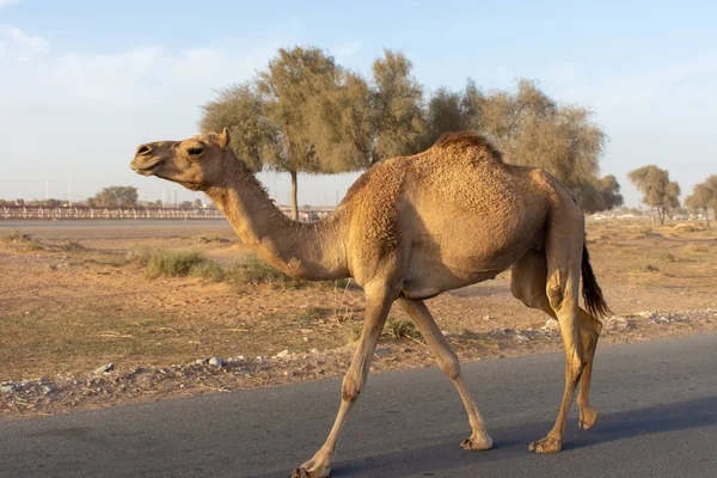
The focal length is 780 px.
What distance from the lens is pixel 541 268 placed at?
20.5ft

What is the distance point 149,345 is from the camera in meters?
11.8

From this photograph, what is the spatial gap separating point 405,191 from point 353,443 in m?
1.88

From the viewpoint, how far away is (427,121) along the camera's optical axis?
32.2 meters

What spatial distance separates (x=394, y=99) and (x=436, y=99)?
310 centimetres

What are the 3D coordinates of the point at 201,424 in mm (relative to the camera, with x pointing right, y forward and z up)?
(-1231, 6125, -1456)

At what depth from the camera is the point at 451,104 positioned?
109 feet

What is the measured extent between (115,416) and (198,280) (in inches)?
499

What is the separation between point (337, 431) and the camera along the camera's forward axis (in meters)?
5.01

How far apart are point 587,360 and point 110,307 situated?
12.2 metres

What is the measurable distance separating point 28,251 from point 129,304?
40.0 feet

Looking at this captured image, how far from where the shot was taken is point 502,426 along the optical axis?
6.36 m

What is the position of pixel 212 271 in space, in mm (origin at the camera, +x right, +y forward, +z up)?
(-3499, 18688, -786)

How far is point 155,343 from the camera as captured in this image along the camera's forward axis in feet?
39.4

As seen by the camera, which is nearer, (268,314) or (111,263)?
(268,314)

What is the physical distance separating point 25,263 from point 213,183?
18855mm

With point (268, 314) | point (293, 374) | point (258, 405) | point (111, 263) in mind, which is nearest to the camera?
point (258, 405)

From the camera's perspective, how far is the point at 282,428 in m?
6.07

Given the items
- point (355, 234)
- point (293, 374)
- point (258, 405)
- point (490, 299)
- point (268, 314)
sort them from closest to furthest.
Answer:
point (355, 234) < point (258, 405) < point (293, 374) < point (268, 314) < point (490, 299)

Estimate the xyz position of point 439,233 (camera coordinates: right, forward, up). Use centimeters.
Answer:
(58, 560, 4)

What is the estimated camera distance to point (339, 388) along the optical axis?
748 centimetres

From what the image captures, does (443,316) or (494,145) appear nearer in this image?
(494,145)
